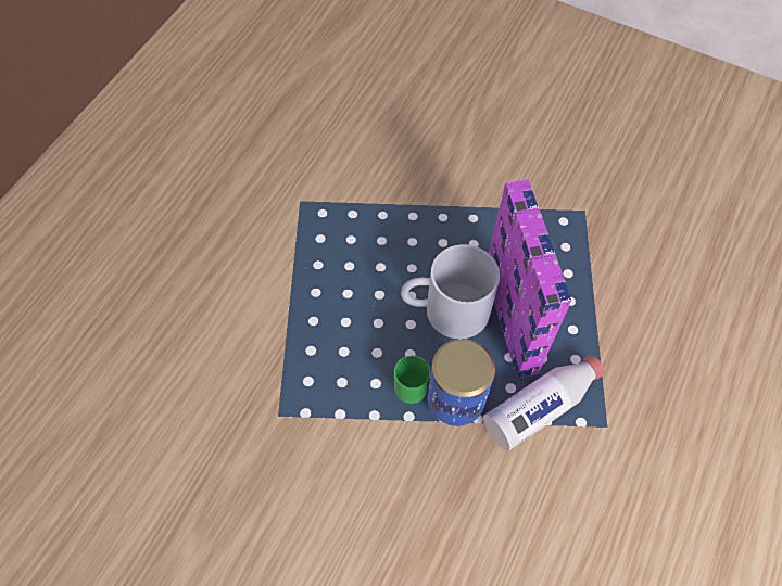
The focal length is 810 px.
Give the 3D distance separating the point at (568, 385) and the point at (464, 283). 8 inches
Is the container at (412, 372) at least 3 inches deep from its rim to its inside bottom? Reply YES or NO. NO
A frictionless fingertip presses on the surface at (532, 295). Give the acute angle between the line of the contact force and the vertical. 90 deg
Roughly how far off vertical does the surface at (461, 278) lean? 1 deg
